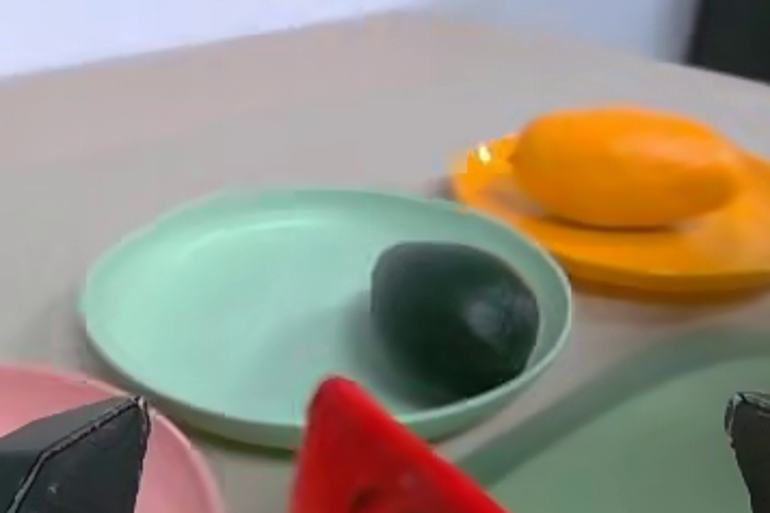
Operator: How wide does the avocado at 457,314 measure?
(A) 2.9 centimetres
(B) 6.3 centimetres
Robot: B
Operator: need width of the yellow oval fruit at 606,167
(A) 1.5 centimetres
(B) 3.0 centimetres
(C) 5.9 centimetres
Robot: C
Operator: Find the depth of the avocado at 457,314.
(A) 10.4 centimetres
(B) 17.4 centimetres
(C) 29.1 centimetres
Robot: C
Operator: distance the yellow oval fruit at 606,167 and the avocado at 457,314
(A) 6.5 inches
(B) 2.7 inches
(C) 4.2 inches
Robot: A
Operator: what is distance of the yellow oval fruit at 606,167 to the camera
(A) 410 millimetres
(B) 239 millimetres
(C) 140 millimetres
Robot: A
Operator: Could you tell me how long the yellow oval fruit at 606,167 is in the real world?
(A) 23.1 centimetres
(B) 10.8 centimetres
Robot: B
